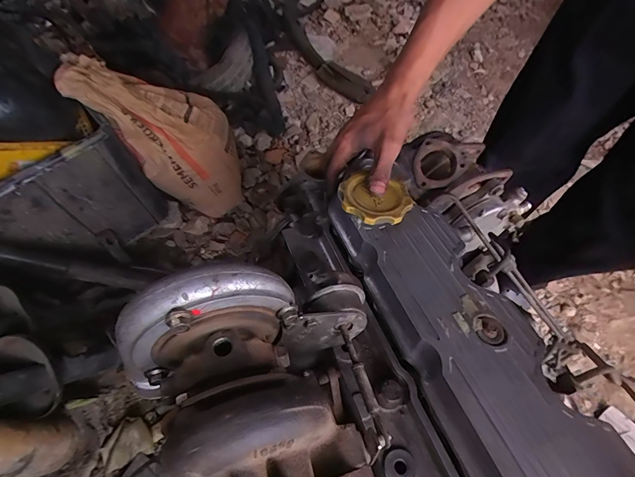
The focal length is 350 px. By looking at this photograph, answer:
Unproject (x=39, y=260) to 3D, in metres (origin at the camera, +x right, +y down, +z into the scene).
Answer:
(-0.630, 0.049, 0.799)

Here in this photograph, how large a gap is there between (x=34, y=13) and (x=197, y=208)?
1.247 meters

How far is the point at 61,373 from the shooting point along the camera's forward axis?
0.676 meters

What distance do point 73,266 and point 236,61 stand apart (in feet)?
2.809

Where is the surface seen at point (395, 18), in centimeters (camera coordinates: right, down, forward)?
(33.9, -95.3, 153.1)

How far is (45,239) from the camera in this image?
84.6cm

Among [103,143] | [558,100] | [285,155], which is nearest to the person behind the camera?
[558,100]

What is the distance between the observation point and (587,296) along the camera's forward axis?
966mm

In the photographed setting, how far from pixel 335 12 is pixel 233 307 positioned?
5.526ft

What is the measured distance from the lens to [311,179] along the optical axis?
47.7 cm

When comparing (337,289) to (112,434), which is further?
(112,434)

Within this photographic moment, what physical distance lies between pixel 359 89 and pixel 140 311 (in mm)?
1309

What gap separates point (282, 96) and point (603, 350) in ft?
4.149

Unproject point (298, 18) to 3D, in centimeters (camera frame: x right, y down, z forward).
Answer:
(-8.1, -92.8, 149.1)

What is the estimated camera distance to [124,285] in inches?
35.77

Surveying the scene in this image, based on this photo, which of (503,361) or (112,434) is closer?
(503,361)

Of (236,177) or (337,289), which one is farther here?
(236,177)

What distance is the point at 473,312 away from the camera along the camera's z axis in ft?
0.989

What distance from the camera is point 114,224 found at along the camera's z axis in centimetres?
92.3

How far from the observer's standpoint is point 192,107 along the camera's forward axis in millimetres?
947

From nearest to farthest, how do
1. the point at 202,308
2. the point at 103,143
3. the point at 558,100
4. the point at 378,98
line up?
the point at 202,308
the point at 378,98
the point at 558,100
the point at 103,143

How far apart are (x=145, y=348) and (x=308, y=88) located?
51.10 inches

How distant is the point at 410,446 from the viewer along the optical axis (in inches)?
12.23
